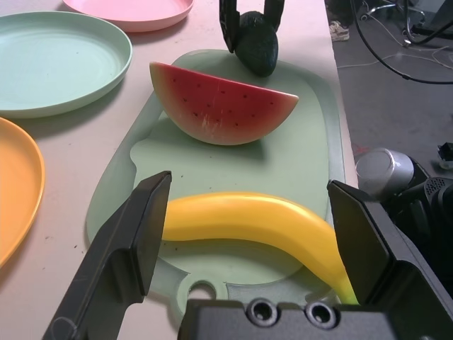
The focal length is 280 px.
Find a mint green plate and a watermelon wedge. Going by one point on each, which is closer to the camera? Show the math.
Mint green plate: pixel (64, 59), depth ≈ 33.5 cm
Watermelon wedge: pixel (221, 111), depth ≈ 24.7 cm
Depths: 24.7 < 33.5
Answer: watermelon wedge
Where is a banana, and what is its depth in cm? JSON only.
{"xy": [270, 219], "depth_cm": 19.5}
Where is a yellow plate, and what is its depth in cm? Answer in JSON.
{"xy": [23, 176], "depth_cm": 23.1}
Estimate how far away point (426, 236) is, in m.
0.366
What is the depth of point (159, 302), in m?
0.185
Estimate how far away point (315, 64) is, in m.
0.398
